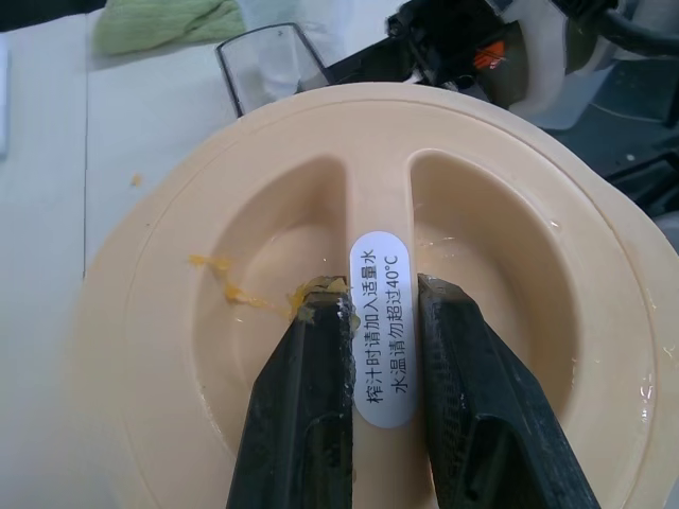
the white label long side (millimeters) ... 42
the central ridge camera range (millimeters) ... 102
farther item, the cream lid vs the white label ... cream lid
